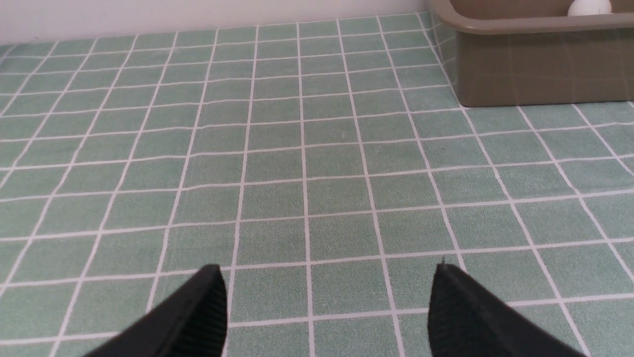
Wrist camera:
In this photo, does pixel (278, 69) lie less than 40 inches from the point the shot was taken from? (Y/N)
Y
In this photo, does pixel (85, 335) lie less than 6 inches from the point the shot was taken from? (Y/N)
N
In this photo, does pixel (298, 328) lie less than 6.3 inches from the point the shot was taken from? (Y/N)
N
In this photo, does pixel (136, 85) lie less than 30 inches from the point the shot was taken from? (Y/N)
Y
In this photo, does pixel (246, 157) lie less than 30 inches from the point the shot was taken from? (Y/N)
Y
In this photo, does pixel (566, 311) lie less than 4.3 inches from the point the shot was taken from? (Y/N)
N
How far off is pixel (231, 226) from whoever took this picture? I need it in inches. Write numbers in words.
thirteen inches
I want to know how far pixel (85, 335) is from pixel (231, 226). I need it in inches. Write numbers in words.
four inches
